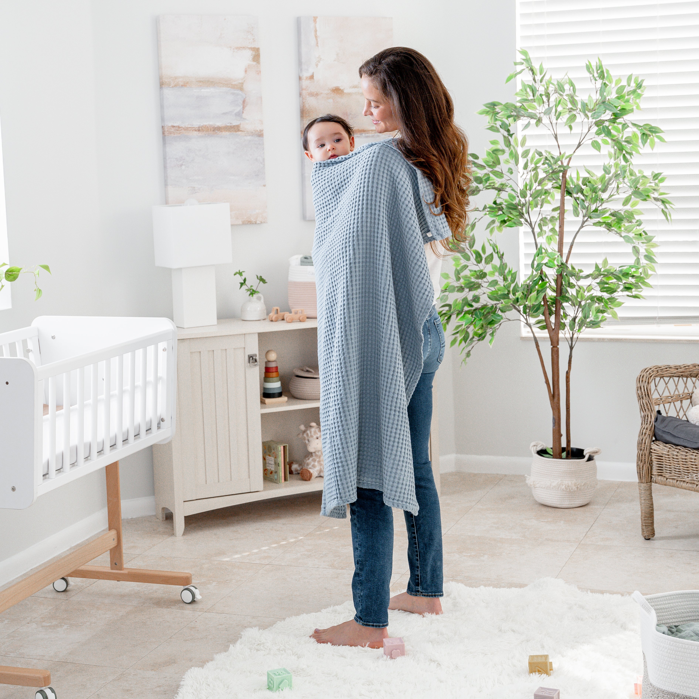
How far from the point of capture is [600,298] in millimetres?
3156

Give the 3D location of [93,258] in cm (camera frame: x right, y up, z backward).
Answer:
(-94, 33, -316)

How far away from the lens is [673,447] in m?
2.84

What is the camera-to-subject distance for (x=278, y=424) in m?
3.55

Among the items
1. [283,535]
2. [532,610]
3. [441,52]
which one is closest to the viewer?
[532,610]

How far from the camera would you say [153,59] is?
324cm

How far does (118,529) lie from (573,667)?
1338 mm

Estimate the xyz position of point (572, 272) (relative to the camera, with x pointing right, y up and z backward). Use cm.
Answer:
(81, 28, -314)

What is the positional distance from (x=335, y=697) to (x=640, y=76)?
2.74 metres

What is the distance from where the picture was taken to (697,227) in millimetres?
3469

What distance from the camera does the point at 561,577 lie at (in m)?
2.59

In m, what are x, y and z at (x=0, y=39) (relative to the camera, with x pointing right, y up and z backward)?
(-1.08, 0.96, -2.68)

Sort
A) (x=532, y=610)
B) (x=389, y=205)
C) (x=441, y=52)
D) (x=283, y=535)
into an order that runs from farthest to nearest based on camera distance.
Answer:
(x=441, y=52)
(x=283, y=535)
(x=532, y=610)
(x=389, y=205)

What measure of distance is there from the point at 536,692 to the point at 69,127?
2.37 metres

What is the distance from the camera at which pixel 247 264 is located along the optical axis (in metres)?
3.46

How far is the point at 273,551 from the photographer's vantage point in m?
2.92

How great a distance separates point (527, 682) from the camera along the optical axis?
76.4 inches

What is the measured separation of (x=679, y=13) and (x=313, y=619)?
2.71 meters

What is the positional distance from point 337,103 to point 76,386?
158 cm

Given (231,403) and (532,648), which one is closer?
(532,648)

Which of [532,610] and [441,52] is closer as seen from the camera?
[532,610]

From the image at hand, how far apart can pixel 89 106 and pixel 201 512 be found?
5.11 feet

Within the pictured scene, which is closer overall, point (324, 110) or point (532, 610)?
point (532, 610)
